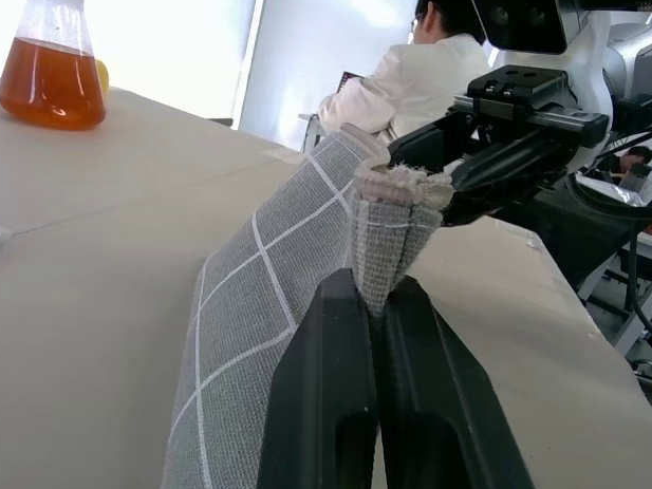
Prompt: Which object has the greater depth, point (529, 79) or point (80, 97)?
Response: point (80, 97)

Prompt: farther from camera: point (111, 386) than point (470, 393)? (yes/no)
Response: yes

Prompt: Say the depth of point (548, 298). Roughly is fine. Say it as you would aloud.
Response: forty-one centimetres

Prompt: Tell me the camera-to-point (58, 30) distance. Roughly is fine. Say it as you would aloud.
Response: forty-six centimetres

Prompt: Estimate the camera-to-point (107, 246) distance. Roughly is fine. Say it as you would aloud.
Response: twenty-eight centimetres

